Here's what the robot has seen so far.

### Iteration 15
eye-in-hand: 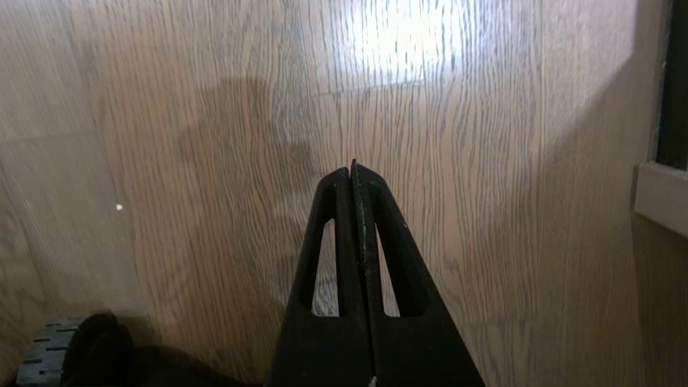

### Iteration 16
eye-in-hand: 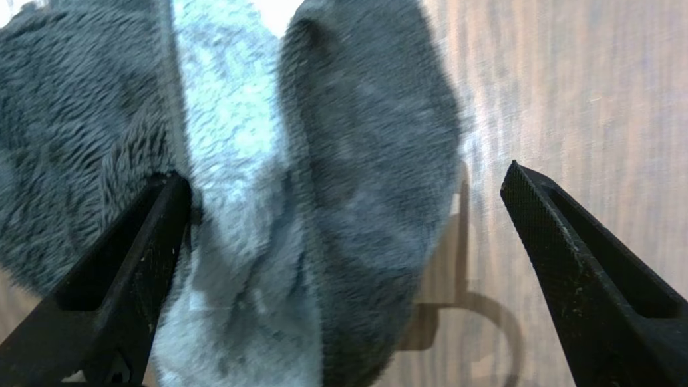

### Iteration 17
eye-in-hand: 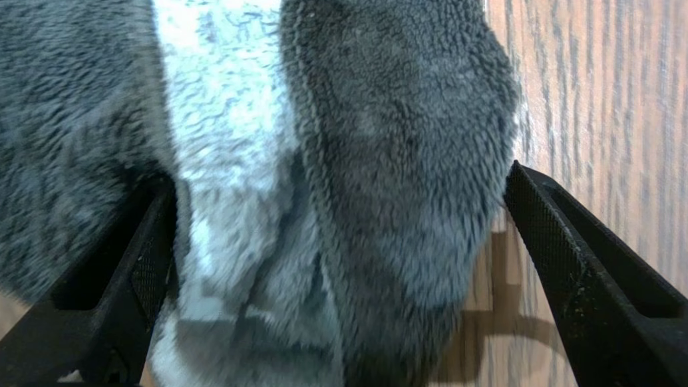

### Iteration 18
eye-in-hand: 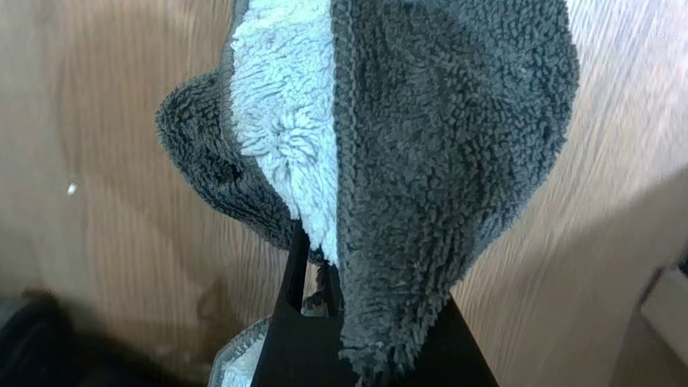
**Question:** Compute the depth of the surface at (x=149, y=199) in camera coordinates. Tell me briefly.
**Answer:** Somewhere near 42.4 centimeters.

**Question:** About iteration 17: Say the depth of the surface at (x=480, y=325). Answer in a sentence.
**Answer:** The surface at (x=480, y=325) sits about 15.6 centimeters away.

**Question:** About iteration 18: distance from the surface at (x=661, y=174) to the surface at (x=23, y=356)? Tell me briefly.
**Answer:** roughly 63.5 centimeters

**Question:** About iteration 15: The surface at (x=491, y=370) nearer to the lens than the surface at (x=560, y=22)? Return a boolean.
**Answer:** false

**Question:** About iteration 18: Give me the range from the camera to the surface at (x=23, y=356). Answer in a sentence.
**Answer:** Its depth is about 41.1 centimeters.

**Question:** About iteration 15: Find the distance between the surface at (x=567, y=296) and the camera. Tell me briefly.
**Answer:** Approximately 53.9 centimeters.

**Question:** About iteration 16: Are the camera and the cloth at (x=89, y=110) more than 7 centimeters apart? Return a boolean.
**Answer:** true

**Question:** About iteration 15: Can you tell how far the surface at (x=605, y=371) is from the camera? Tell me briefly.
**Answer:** Looks like 57.0 centimeters.

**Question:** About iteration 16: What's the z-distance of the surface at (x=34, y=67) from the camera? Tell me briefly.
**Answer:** 11.6 centimeters, roughly.

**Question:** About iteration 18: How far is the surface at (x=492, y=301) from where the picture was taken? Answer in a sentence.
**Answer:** The camera is 47.6 centimeters from the surface at (x=492, y=301).

